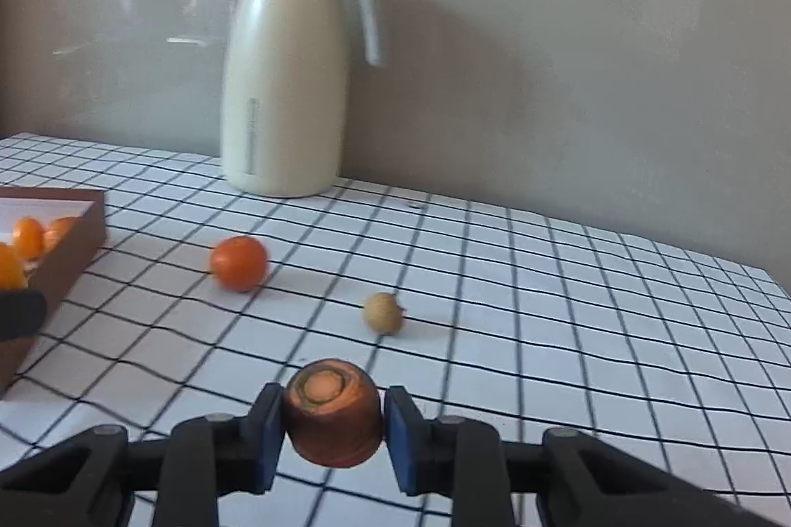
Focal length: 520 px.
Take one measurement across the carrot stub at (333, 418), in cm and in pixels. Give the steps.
Actual size ≈ 3.1 cm
Endpoints: (327, 358), (339, 468)
Apparent size = √((339 − 327)² + (468 − 358)²) = 111 px
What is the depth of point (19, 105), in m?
0.746
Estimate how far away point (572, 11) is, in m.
0.493
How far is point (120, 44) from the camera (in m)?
0.655
